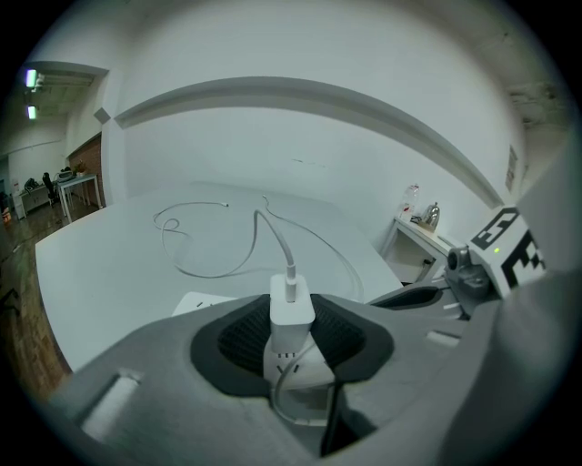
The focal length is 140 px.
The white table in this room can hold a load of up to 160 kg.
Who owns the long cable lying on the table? Can't tell from the photo
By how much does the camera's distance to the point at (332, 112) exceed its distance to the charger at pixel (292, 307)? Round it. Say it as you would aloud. Sixty-four centimetres
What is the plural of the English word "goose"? Geese
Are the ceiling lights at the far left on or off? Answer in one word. On
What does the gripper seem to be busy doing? It seems to be plugging a white charger into, or unplugging it from, a power strip.
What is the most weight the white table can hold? 160 kg
